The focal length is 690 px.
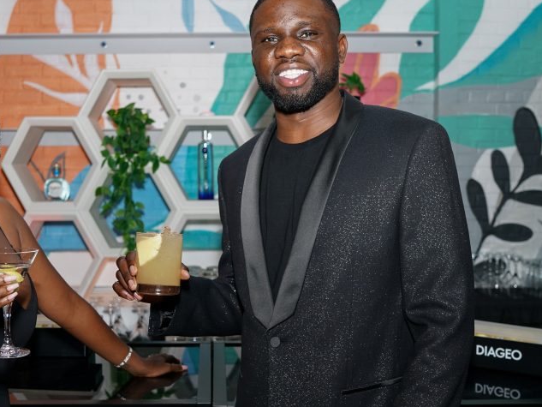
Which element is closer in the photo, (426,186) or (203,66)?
(426,186)

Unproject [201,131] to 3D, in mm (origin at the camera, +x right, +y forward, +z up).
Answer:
(-464, 4615, 480)

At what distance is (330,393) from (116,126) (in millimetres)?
3259

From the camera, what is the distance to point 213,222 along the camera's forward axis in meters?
4.54

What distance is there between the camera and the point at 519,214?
4.78 metres

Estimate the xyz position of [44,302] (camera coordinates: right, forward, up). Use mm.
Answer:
(-649, 1942, -283)

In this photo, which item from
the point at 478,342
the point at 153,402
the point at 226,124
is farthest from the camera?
the point at 226,124

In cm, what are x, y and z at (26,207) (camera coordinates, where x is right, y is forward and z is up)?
(-152, 419, -3)

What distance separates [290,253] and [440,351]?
1.14ft

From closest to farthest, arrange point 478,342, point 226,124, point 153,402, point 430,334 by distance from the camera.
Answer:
point 430,334, point 153,402, point 478,342, point 226,124

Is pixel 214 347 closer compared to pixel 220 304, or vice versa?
pixel 220 304

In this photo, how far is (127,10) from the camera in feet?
15.4

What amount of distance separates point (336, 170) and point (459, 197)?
0.25 meters

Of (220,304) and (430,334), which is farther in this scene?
(220,304)

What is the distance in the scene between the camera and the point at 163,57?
4.69 meters

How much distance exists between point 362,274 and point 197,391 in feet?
2.04

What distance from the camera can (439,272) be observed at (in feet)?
4.38

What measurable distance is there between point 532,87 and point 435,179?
375cm

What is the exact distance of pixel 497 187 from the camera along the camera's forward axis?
15.7 ft

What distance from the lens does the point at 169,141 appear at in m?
4.28

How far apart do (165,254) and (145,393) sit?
44 cm

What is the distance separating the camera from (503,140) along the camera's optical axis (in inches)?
187

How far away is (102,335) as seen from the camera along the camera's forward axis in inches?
78.7
